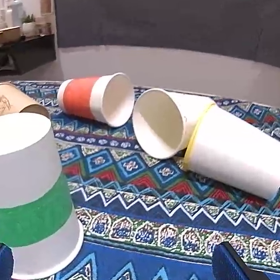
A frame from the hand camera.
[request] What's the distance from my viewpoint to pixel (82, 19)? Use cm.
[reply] 106.3 cm
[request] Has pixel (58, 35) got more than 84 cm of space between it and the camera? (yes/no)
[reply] Yes
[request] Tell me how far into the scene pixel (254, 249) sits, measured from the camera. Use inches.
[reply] 6.8 in
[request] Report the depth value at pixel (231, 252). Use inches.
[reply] 3.8 in
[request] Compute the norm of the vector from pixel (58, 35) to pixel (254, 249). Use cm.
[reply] 121.6 cm
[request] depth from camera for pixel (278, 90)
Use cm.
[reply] 102.5 cm
